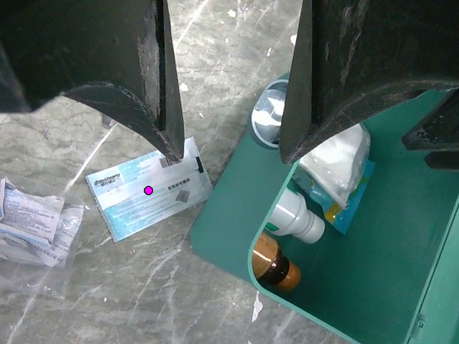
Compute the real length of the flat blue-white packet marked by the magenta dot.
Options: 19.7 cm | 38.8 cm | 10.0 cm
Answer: 10.0 cm
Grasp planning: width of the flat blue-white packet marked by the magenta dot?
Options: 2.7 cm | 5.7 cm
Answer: 5.7 cm
